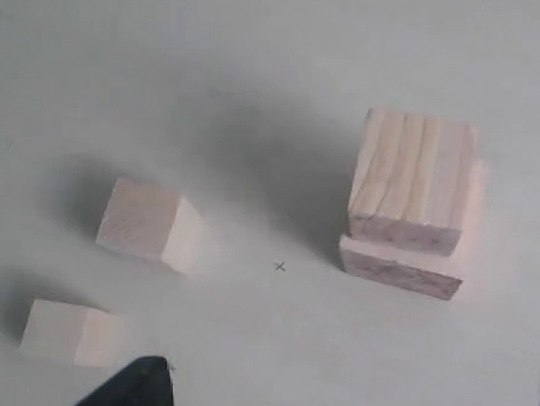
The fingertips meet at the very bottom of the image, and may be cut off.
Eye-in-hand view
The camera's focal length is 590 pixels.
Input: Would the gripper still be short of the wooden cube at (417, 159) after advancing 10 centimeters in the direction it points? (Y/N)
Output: Y
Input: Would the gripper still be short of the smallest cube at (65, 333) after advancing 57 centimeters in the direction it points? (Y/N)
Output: N
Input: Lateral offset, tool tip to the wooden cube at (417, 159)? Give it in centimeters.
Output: 3.7 centimeters to the right
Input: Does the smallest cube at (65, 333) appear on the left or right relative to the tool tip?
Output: Left
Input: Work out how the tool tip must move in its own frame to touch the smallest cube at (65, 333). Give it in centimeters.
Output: 18.6 centimeters to the left; 12.9 centimeters down; 24.8 centimeters forward
